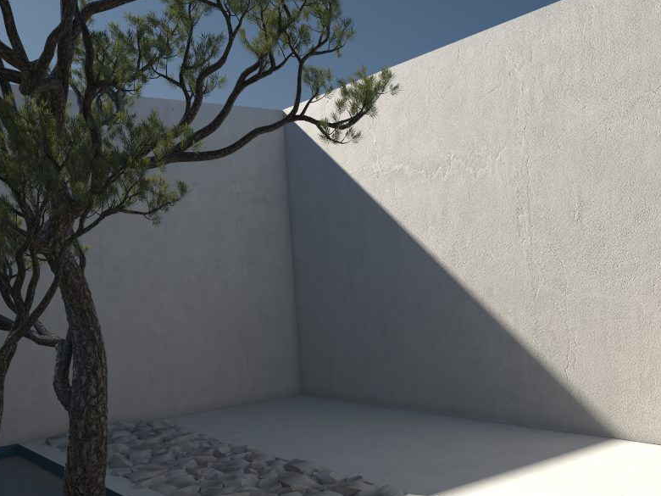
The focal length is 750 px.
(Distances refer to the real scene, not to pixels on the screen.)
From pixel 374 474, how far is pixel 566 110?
8.49 feet

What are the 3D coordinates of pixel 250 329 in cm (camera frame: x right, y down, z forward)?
(-75, 76, 694)

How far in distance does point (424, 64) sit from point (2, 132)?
392 centimetres

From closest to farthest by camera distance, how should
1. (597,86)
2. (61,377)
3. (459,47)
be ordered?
(61,377) → (597,86) → (459,47)

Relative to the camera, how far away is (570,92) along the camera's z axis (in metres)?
4.88

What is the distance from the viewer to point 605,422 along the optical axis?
4.69 m

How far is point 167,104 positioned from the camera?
6.60m

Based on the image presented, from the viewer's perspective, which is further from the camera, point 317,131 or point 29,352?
point 317,131

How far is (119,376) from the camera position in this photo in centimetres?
612

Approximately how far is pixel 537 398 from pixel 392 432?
101 centimetres

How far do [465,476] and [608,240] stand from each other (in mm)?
1747

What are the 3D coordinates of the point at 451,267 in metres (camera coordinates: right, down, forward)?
(0.91, 0.15, 5.68)

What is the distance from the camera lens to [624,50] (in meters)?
4.60

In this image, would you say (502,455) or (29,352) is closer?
(502,455)

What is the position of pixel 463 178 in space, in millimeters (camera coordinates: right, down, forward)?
(971, -501, 5574)

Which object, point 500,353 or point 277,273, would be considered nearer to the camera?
point 500,353

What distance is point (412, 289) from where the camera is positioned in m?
6.01

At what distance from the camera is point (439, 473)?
4044 millimetres

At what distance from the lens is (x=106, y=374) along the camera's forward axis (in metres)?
3.06

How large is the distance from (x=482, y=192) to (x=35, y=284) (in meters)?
3.62

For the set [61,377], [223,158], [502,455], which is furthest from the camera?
[223,158]

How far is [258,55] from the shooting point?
105 inches

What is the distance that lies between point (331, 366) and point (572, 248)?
273cm
